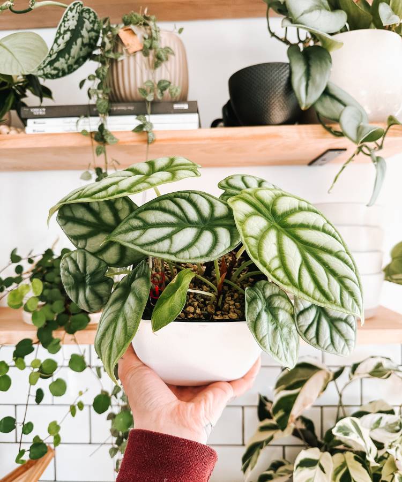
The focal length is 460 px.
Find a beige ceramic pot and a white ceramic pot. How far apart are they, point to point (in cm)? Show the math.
Beige ceramic pot: at (141, 73), depth ≈ 70.9 cm
White ceramic pot: at (196, 351), depth ≈ 44.6 cm
Gap in the image plane ≈ 37.8 cm
Depth gap = 70.9 − 44.6 = 26.3 cm
Distance = √(gap in the image plane² + depth gap²) = √(37.8² + 26.3²) = 46.0 cm
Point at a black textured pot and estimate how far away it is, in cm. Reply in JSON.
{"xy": [263, 95], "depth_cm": 67.0}
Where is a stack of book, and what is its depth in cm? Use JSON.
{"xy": [114, 120], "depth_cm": 70.1}
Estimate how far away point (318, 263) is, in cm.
35.7
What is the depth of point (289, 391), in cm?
80.5
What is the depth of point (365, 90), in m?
0.652
